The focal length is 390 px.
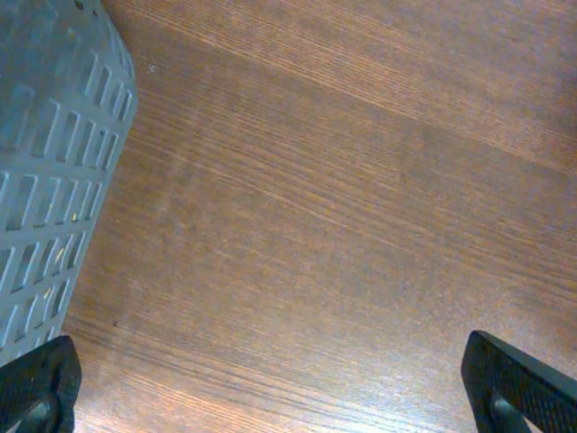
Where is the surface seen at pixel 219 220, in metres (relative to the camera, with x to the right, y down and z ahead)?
(-0.058, 0.004, 0.326)

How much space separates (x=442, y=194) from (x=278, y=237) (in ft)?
0.47

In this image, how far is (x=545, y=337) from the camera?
13.12 inches

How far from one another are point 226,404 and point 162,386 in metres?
0.06

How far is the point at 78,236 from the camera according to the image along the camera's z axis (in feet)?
0.89

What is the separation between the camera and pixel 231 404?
1.071ft

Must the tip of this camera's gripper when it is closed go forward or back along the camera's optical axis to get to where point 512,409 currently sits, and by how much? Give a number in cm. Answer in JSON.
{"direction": "back", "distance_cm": 1.8}

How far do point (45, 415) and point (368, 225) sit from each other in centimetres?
27.7

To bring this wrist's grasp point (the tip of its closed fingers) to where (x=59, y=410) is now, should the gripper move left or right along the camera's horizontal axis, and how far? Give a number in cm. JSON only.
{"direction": "left", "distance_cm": 4.8}

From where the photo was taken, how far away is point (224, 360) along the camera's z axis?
1.070 feet

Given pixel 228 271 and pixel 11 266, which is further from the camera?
pixel 228 271

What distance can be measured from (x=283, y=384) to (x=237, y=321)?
0.07 m

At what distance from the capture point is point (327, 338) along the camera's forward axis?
0.33 meters

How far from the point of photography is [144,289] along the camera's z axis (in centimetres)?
32.4

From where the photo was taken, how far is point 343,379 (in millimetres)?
329

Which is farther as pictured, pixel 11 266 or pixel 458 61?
pixel 458 61

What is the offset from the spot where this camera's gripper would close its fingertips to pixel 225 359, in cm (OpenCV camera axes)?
(-4.9, 8.6, 23.1)

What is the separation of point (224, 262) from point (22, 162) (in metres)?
0.18

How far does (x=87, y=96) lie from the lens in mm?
208

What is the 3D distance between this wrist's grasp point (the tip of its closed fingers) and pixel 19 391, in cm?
5.3

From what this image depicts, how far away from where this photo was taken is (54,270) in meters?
0.24

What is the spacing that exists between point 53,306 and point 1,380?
231mm

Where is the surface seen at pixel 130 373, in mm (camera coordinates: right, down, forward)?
(-134, 133, 324)

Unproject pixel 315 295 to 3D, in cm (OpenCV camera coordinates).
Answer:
(2.2, 6.6, 32.8)

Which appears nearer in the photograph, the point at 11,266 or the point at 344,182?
the point at 11,266
